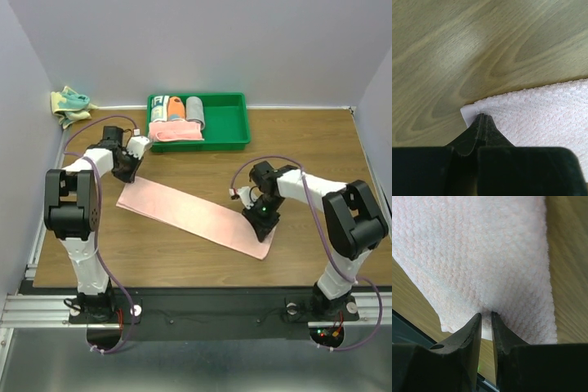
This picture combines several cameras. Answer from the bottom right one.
Prompt: the depth at the towel seen at x=483, y=249 in inches? Digits only.
Response: 4.0

Prompt: Range to pixel x=499, y=310 in inches? Digits only.
Response: 5.3

Prompt: How far does pixel x=506, y=260 lie from the point of view of this shot in inches? Digits only.
Response: 4.0

Prompt: How far apart, point to point, are the towel seen at x=483, y=249 and pixel x=505, y=251 in inches? Digits only.
Response: 0.5

Prompt: Is pixel x=392, y=385 farther from the camera than pixel x=456, y=281?
Response: Nope.

Prompt: Distance from camera to pixel x=505, y=251: does it exceed 4.8 in?
Response: Nope.

